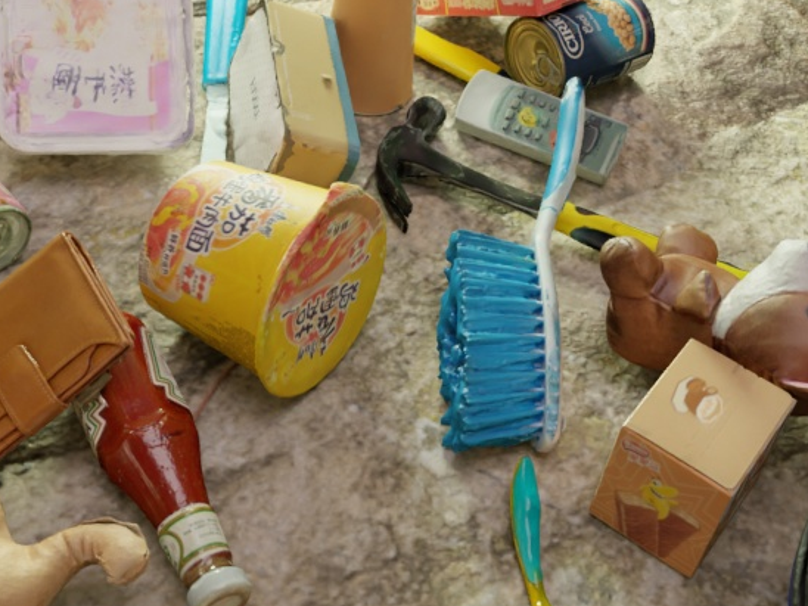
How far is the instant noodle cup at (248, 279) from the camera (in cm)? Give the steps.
Edges: (169, 187), (364, 326)
Real size across the line of sight ≈ 15.3 cm
Size in the image = √((364 - 169)² + (326 - 187)²) = 239 px
Focal length ≈ 1350 px
Distance from the camera = focal length · real size / size in the image = 1350 · 15.3 / 239 = 86.4 cm
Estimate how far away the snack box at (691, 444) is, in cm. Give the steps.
Edges: (744, 367), (633, 543)
Real size across the line of sight ≈ 12.9 cm
Size in the image = √((744 - 633)² + (543 - 367)²) = 208 px
Distance from the camera = focal length · real size / size in the image = 1350 · 12.9 / 208 = 83.7 cm
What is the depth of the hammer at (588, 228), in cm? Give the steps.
Edges: (416, 99), (652, 247)
Real size across the line of sight ≈ 20.9 cm
Size in the image = √((652 - 416)² + (247 - 99)²) = 279 px
Distance from the camera = focal length · real size / size in the image = 1350 · 20.9 / 279 = 101.1 cm
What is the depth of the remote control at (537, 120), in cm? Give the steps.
Edges: (460, 96), (618, 158)
Real size across the line of sight ≈ 13.6 cm
Size in the image = √((618 - 460)² + (158 - 96)²) = 170 px
Distance from the camera = focal length · real size / size in the image = 1350 · 13.6 / 170 = 108.0 cm
